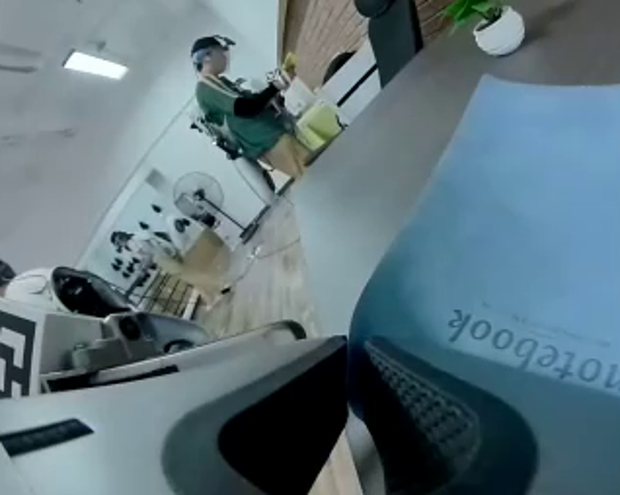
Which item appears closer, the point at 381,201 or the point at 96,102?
the point at 381,201

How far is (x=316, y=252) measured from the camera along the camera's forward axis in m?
0.360

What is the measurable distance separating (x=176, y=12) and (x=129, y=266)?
12.422 feet

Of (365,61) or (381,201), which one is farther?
(365,61)

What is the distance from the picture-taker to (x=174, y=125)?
12.918 feet

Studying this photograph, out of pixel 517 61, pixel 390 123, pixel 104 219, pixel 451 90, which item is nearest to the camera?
pixel 517 61

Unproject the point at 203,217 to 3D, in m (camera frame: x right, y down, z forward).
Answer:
(-1.652, -0.436, 4.547)

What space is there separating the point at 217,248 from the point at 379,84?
383.7 cm

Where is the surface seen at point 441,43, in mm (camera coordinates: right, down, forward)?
(274, -436, 494)

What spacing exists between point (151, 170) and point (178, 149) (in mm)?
553

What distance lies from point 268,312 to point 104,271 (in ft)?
12.306

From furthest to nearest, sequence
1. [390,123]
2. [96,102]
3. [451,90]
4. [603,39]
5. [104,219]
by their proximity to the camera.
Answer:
[104,219]
[96,102]
[390,123]
[451,90]
[603,39]

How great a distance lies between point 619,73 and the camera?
0.363ft

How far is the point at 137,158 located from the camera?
160.97 inches

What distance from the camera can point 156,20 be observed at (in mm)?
3050

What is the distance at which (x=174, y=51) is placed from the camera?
11.322 feet

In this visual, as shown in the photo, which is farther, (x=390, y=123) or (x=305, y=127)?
(x=305, y=127)

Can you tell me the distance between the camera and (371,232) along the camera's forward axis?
0.279m

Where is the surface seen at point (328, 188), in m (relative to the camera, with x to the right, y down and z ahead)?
(0.029, -0.098, 0.480)

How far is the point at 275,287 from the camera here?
8.114ft

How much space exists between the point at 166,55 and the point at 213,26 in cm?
77.3

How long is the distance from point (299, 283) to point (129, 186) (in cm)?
360.6

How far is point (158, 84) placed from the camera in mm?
3638
